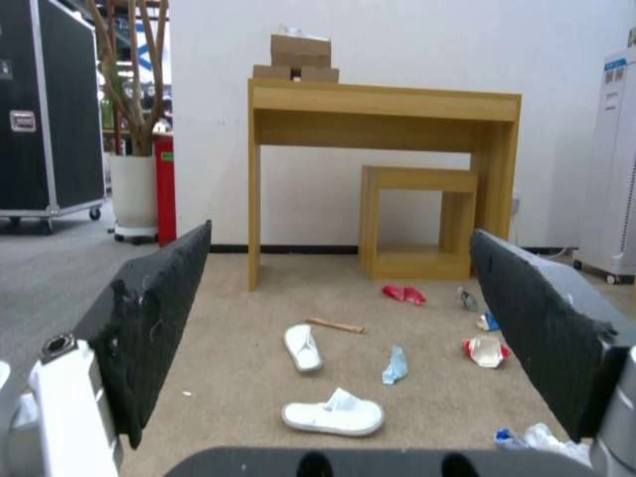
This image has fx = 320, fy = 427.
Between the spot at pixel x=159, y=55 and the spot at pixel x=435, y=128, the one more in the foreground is the spot at pixel x=435, y=128.
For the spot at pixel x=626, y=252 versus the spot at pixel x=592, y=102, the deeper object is the spot at pixel x=592, y=102.
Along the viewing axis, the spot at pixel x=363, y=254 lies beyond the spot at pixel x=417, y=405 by 1.09 m.
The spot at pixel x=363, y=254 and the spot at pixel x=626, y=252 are 1.50 m apart.
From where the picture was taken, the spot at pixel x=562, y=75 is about 2.25 m away.
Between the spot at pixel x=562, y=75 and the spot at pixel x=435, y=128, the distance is 1.18 m.
